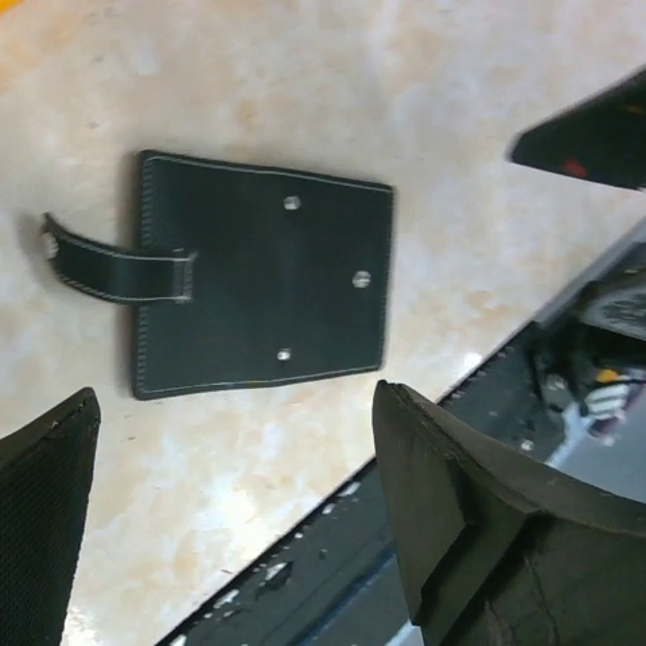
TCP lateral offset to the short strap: 46 mm left
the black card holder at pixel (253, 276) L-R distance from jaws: 4 mm right
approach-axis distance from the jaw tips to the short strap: 73 mm
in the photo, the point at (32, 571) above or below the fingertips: below
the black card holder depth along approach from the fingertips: 110 mm
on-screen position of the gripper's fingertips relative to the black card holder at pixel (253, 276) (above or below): below
